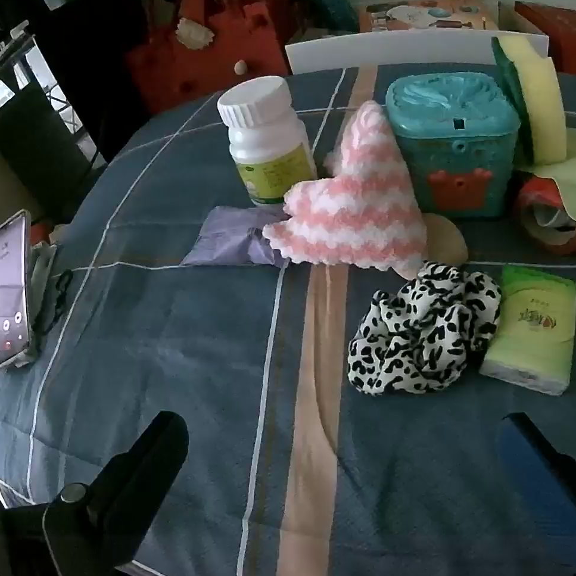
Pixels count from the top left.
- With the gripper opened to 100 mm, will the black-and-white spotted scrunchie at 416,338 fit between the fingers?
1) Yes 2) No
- 1
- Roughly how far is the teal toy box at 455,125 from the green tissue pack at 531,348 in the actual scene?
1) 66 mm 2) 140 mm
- 2
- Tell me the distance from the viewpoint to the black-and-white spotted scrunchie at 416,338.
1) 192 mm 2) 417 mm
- 1
